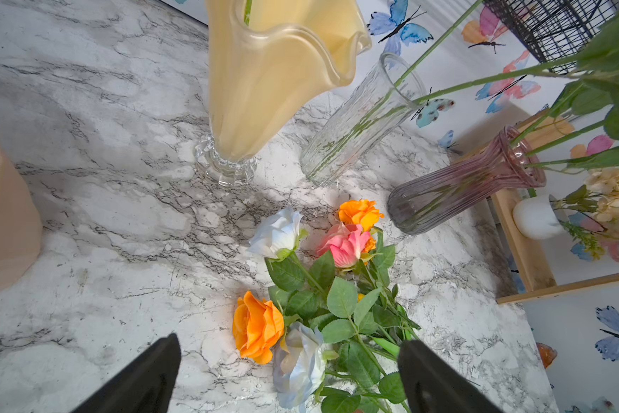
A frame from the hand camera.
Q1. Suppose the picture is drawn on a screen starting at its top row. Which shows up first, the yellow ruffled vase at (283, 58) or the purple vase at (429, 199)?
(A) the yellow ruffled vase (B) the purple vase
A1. (A)

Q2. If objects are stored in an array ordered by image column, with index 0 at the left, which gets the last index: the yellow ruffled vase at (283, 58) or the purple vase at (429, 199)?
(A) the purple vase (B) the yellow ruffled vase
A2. (A)

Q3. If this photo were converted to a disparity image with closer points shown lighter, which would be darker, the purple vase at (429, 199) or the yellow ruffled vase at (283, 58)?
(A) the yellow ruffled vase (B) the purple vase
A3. (B)

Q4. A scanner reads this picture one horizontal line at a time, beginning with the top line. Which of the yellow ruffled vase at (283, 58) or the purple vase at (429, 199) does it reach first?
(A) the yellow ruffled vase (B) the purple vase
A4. (A)

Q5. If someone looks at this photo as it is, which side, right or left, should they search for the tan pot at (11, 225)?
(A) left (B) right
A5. (A)

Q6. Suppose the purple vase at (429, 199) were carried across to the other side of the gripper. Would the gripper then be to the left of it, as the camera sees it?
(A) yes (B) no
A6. (B)

